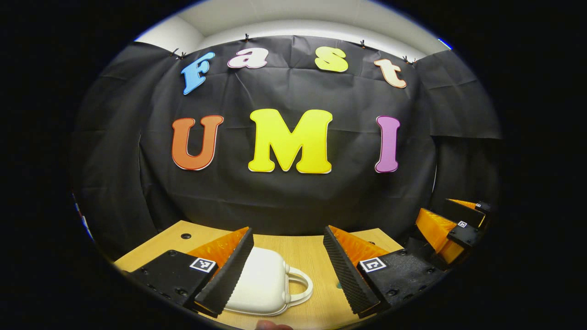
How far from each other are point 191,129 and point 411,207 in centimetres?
104.1

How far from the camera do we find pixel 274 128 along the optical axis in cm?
44.8

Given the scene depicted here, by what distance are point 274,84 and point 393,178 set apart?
622mm

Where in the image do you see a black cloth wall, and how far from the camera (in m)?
(293, 196), 0.470 m

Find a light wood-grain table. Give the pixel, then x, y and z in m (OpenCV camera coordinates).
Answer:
(303, 256), at (0.032, 0.318, 0.369)

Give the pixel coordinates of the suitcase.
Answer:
(261, 286)

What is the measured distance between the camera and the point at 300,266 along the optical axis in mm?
322

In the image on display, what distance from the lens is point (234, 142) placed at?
449 mm

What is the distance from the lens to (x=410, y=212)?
1.666ft

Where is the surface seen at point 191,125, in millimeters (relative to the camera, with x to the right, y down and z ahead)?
(-393, -180, 438)

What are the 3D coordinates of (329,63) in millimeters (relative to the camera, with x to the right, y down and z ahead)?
(150, -481, 444)

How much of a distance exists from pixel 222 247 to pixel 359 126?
1.753 ft

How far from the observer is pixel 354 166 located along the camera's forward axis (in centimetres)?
47.5

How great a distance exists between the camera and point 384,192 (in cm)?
49.9

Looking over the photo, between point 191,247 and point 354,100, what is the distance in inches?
32.39

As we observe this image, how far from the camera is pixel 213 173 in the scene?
0.452 m

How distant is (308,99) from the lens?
0.450m
